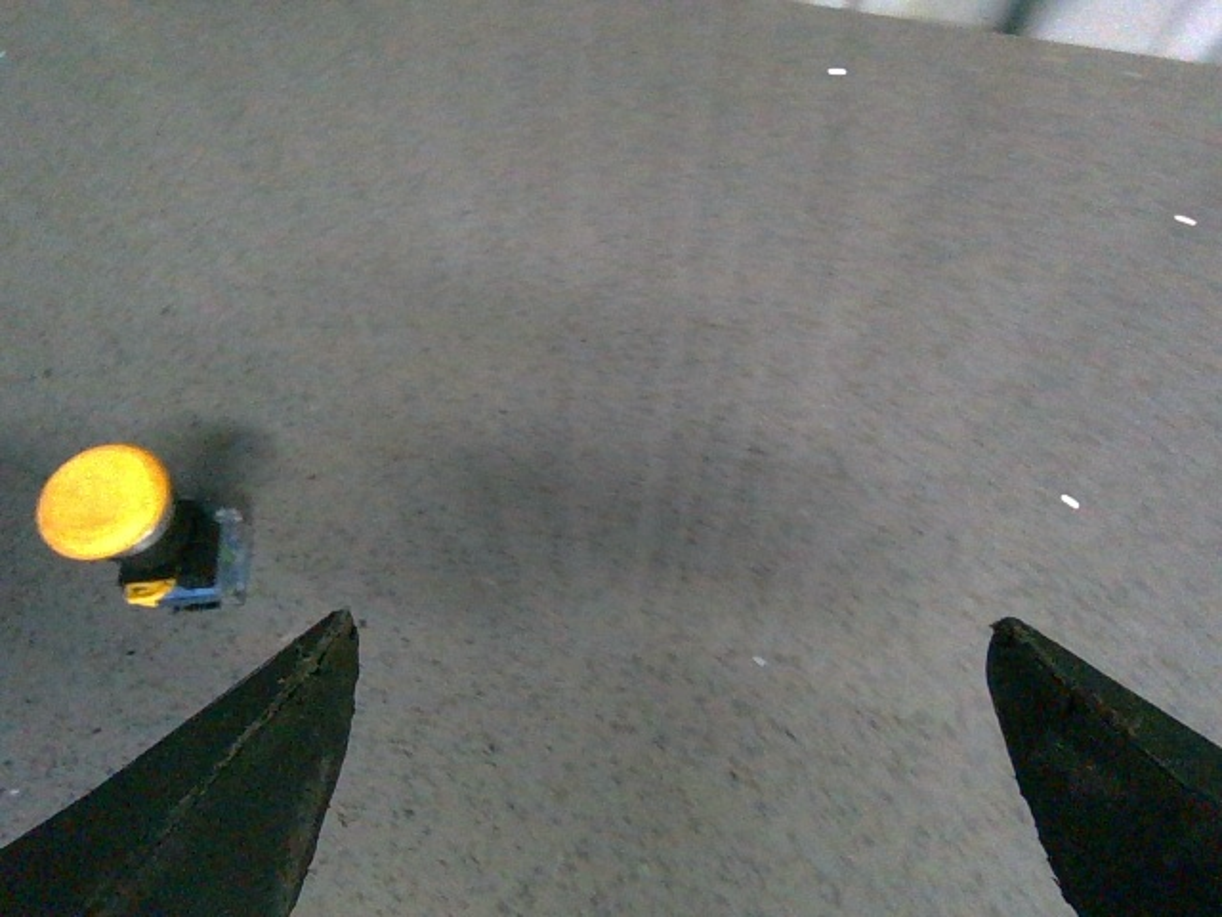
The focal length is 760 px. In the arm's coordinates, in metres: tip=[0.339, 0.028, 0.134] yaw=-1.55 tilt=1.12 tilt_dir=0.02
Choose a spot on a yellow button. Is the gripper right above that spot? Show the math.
Yellow button: pixel (107, 497)
Where the gripper would land: (628, 841)
Error right in the picture: about -0.161 m
Error up in the picture: about 0.081 m
Picture right, in the arm's axes = (cos(yaw), sin(yaw)) = (cos(-1.55), sin(-1.55)) = (0.021, -1.000)
Picture up, in the arm's axes = (-sin(yaw), cos(yaw)) = (1.000, 0.021)
Move = error right * picture right + error up * picture up = -0.161 * (0.021, -1.000) + 0.081 * (1.000, 0.021) = (0.078, 0.163) m
Target = tip + move = (0.339, 0.028) + (0.078, 0.163) = (0.417, 0.191) m
Length of the move = sqrt(0.078^2 + 0.163^2) = 0.181 m
Lined up (within 0.02 m)? 0.181 >= 0.02, so no
